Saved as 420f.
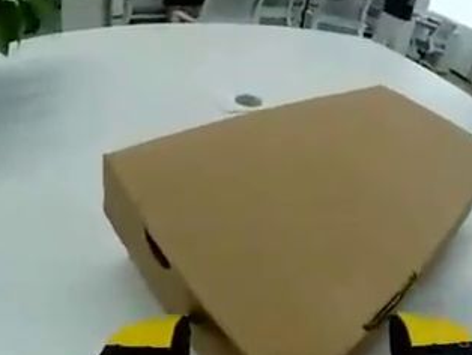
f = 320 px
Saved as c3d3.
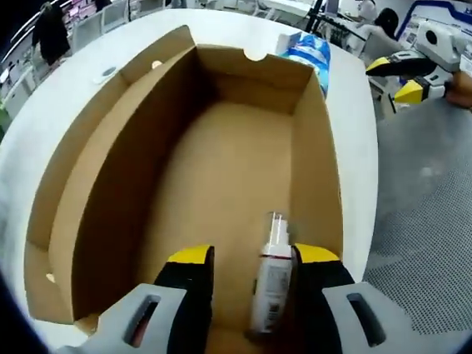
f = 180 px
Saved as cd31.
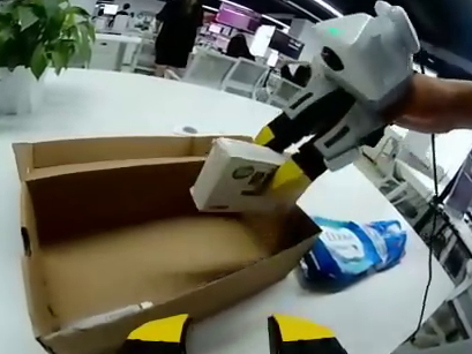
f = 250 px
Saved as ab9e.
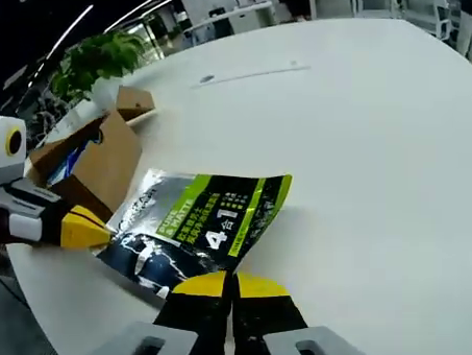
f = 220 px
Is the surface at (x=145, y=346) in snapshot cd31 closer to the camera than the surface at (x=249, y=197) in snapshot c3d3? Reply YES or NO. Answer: YES
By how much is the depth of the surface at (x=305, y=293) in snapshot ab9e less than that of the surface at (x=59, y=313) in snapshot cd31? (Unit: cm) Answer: 2.6 centimetres
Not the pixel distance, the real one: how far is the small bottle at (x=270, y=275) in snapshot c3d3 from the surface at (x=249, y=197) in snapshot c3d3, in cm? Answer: 8.4 centimetres
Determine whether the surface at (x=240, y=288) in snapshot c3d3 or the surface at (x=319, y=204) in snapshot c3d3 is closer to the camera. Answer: The surface at (x=319, y=204) in snapshot c3d3
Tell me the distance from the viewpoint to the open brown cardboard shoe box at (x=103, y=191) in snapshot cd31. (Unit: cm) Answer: 23.4 centimetres
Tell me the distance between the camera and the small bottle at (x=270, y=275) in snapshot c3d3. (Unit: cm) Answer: 12.6 centimetres
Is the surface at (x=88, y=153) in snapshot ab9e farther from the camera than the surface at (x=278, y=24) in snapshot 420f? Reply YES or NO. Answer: NO
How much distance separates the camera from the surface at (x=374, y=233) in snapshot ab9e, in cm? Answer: 13.9 centimetres
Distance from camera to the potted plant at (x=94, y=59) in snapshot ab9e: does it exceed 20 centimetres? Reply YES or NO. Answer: YES
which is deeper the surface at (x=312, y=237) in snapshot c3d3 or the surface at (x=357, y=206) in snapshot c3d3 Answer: The surface at (x=357, y=206) in snapshot c3d3
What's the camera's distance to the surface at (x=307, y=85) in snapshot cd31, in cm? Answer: 22.4 centimetres
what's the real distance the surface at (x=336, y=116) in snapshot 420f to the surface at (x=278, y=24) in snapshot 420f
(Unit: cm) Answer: 251.7 centimetres
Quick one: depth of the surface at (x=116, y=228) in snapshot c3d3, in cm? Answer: 11.6 centimetres
